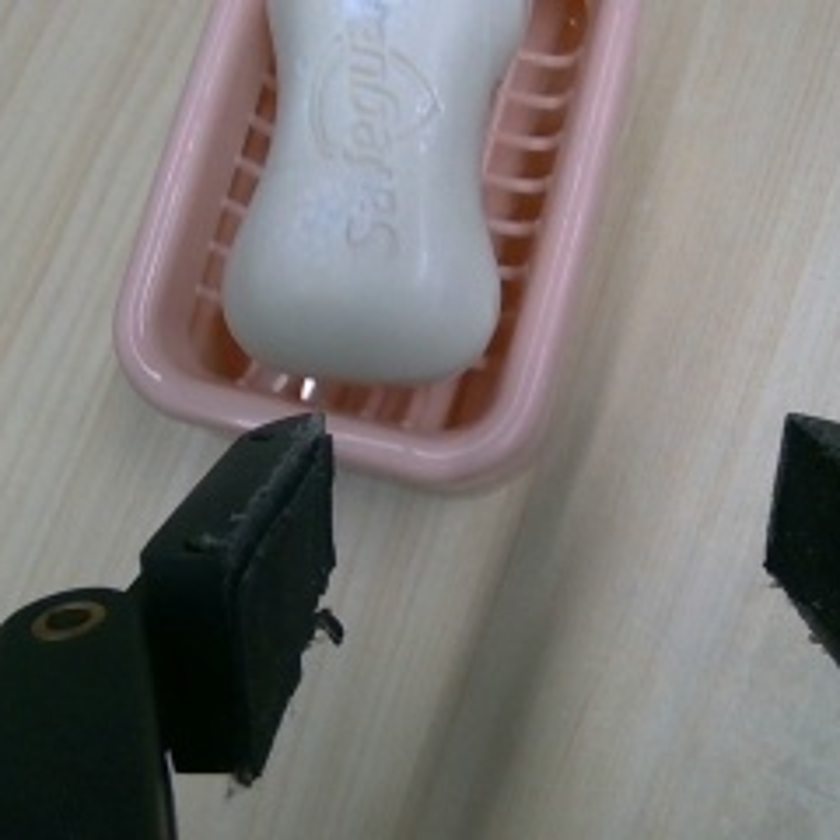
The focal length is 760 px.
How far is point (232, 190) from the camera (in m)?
0.164
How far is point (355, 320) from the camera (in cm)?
12.9
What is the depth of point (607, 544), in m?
0.166
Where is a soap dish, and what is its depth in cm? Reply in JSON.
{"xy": [442, 432], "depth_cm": 14.1}
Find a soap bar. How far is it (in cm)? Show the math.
Location: (358, 271)
Edge pixels: (263, 174), (482, 195)
Apparent span = sqrt((482 - 263)^2 + (195 - 174)^2) = 220 px
True span: about 3.8 cm
Distance from the camera = focal length * true span / apparent span = 760 * 3.8 / 220 = 13.1 cm
